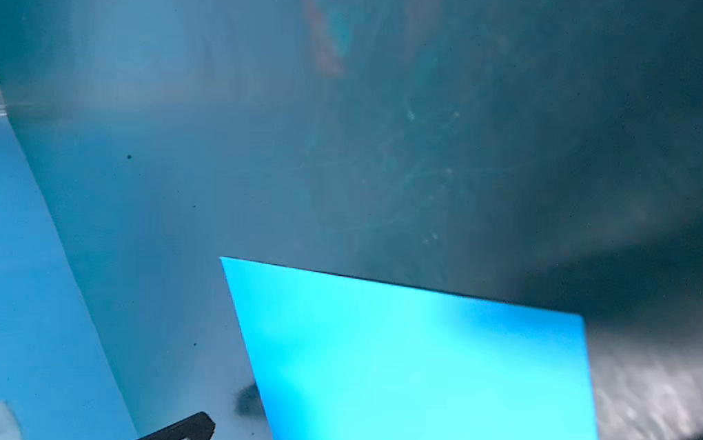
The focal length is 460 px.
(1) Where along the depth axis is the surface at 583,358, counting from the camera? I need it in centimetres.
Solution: Its depth is about 8.0 cm.
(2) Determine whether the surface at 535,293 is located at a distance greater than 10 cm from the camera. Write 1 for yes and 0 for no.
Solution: 0
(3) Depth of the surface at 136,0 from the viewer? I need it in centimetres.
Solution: 23.7 cm, roughly.
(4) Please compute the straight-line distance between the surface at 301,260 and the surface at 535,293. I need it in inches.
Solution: That's roughly 3.9 in.
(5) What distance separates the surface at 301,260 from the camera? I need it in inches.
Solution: Roughly 6.7 in.
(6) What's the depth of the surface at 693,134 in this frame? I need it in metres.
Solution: 0.056 m, roughly.
